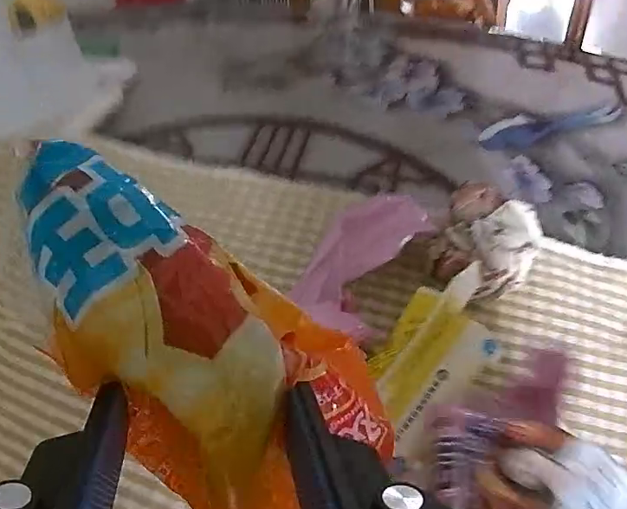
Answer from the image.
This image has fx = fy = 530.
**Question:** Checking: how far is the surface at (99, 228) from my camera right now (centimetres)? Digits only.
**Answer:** 11.5

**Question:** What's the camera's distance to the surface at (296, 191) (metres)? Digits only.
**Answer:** 0.383

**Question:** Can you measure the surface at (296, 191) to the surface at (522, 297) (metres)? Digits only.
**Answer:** 0.174

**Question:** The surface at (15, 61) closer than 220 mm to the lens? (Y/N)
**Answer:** N

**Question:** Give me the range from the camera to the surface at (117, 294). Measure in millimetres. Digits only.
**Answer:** 109

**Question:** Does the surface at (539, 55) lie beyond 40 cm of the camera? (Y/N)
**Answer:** Y

